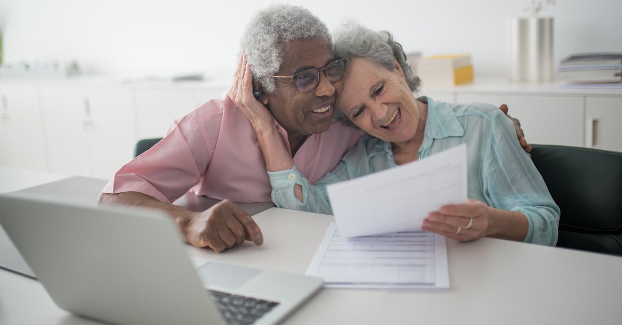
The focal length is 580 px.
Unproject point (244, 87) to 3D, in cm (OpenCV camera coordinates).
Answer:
(-19, -22, 167)

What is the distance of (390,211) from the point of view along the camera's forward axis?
3.65 ft

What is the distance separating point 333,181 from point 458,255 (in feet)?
2.35

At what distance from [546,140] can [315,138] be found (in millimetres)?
1249

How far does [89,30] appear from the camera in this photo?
15.0ft

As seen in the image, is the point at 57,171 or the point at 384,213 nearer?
the point at 384,213

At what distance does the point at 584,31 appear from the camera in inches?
110

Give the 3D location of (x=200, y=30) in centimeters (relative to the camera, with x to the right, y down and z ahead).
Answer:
(-76, -91, 399)

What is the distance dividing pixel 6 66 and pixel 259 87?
3.86m

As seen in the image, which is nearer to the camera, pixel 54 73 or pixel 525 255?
pixel 525 255

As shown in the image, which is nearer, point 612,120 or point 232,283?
point 232,283

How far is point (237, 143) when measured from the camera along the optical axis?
171cm

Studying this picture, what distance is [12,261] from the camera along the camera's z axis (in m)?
1.25

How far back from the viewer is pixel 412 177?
1.02m

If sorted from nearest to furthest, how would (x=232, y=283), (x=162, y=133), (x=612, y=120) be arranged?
(x=232, y=283), (x=612, y=120), (x=162, y=133)

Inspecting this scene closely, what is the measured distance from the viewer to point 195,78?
373cm

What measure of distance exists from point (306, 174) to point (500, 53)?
1.72 m

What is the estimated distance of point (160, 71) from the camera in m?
4.27

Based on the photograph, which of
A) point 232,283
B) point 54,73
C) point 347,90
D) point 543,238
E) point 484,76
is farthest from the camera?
point 54,73

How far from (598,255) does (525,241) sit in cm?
29

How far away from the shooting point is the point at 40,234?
35.9 inches

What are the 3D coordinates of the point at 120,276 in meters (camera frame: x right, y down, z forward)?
(-0.29, 0.17, 0.88)

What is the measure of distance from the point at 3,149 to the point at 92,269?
4.42 meters
